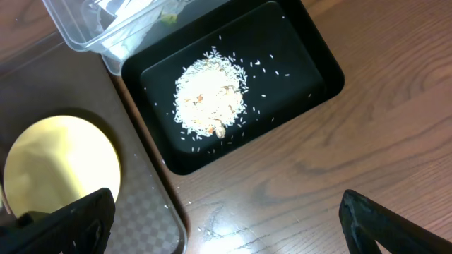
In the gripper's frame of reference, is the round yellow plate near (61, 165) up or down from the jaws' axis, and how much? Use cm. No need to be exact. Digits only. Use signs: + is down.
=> 14
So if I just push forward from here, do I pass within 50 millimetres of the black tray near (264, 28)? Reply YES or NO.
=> NO
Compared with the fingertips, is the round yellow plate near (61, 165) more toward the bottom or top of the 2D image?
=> top
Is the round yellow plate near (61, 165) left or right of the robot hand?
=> left
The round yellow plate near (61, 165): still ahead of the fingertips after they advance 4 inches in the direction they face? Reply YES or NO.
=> YES
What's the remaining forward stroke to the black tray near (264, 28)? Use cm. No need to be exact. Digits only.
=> 31
